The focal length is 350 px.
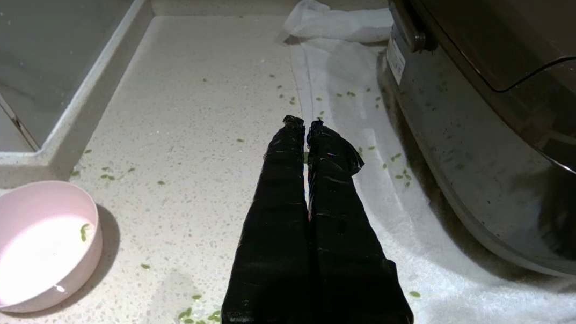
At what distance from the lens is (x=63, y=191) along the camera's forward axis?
0.296m

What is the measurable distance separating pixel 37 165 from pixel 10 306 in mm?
118

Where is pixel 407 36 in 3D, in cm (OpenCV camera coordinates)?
(10.7, -11.3, 32.0)

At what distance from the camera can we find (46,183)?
11.47 inches

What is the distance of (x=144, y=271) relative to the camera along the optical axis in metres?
0.285

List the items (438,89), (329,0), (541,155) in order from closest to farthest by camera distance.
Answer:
1. (541,155)
2. (438,89)
3. (329,0)

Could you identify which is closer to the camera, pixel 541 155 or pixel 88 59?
pixel 541 155

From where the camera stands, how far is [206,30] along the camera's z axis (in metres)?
0.518

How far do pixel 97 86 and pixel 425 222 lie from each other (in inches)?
14.78

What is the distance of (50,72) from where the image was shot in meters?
0.317

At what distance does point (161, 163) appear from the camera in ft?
1.141

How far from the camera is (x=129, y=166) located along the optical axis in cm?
34.1

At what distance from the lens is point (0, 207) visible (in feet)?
0.927

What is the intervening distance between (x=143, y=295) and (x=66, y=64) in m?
0.244

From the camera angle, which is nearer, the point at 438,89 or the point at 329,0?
the point at 438,89

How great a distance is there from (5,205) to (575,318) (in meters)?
0.477

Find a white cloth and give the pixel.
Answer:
(354, 72)

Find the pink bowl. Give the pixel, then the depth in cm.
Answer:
[25,247], 29.1 cm

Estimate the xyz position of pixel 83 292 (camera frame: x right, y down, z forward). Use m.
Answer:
(-0.167, 0.107, 0.273)
